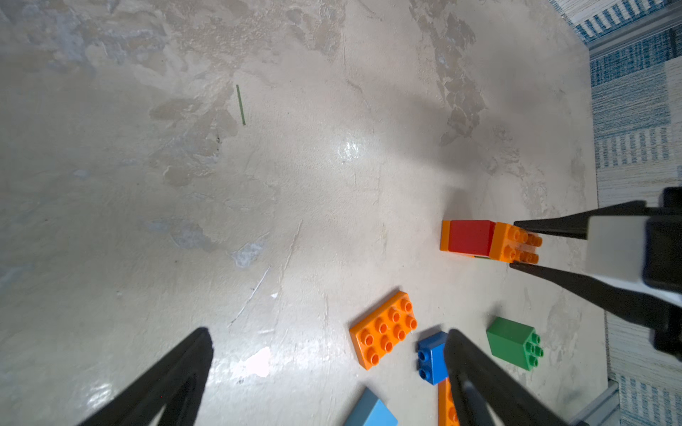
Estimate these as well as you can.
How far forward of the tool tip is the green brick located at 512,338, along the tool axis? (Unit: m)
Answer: About 0.114 meters.
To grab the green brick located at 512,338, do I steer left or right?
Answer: Confirmed: right.
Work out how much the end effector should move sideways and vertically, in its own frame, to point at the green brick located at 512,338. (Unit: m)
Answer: The alignment correction needed for the green brick located at 512,338 in the gripper's own frame is 0.206 meters to the right and 0.156 meters down.
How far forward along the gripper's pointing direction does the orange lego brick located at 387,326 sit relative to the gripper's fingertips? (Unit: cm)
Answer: 7.2 centimeters from the fingertips.
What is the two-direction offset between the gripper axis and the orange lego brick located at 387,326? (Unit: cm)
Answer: It's 4.8 centimeters to the right and 8.4 centimeters down in the gripper's frame.
